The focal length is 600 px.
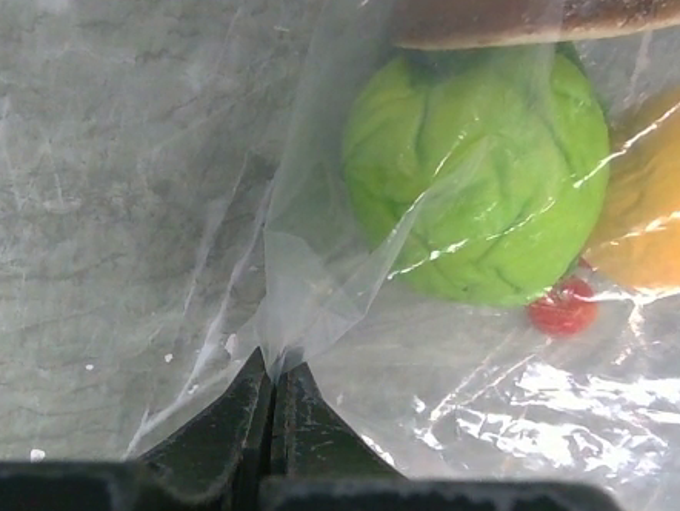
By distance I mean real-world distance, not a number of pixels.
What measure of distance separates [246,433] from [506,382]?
180mm

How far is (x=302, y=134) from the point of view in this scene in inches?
6.91

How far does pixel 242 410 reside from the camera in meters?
0.099

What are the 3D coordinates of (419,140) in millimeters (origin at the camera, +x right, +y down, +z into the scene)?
(19, -27, 146)

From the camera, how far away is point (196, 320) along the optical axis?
0.593 feet

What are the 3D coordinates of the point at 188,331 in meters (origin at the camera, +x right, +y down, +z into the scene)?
(-0.046, 0.023, 0.181)

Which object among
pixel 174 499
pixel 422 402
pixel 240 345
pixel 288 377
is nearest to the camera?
pixel 174 499

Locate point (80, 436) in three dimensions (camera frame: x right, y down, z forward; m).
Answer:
(-0.079, 0.055, 0.177)

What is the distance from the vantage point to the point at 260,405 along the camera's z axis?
0.101 m

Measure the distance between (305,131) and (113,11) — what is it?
59 millimetres

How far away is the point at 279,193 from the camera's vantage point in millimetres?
178

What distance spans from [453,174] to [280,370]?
0.061 metres

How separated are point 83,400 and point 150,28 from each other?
10.7cm

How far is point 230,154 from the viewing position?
16.9 cm

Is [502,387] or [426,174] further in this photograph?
[502,387]

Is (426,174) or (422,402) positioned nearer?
(426,174)

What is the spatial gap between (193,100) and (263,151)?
2.4 centimetres

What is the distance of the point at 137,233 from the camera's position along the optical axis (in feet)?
0.541

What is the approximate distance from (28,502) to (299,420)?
65 mm

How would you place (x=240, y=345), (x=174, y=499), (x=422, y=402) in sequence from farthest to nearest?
(x=422, y=402), (x=240, y=345), (x=174, y=499)

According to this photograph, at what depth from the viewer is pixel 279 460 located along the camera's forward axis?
83 mm

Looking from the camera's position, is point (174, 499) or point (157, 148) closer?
point (174, 499)

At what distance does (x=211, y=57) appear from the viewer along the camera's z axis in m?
0.159
